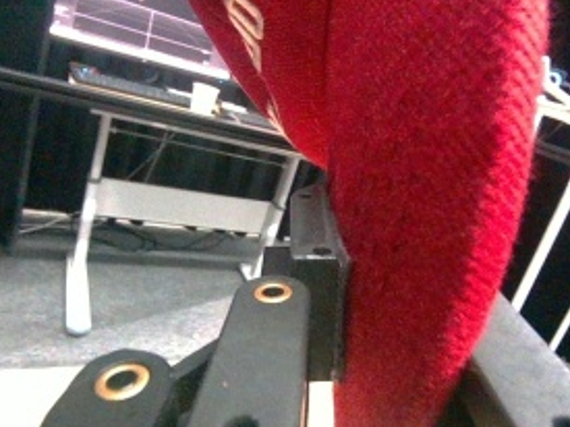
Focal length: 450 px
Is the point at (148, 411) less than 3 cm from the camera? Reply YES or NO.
NO.
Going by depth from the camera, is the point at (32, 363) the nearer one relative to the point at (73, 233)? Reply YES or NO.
YES.
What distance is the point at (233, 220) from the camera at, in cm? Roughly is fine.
187 cm.
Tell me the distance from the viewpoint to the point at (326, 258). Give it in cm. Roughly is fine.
8 cm.
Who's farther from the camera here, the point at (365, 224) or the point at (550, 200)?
The point at (550, 200).
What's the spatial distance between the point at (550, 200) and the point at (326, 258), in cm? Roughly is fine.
148 cm.
